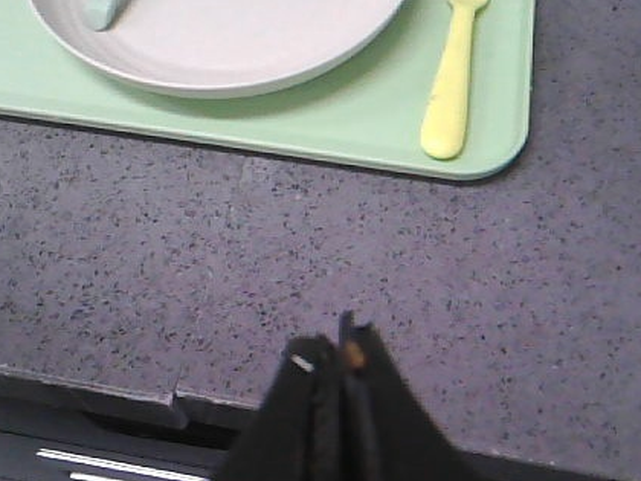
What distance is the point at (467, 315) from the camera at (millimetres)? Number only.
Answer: 339
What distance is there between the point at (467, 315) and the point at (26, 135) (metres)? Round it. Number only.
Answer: 0.24
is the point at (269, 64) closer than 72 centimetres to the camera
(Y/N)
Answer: Y
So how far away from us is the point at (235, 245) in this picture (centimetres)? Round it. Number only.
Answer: 36
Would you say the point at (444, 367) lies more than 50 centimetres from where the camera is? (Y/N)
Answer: N
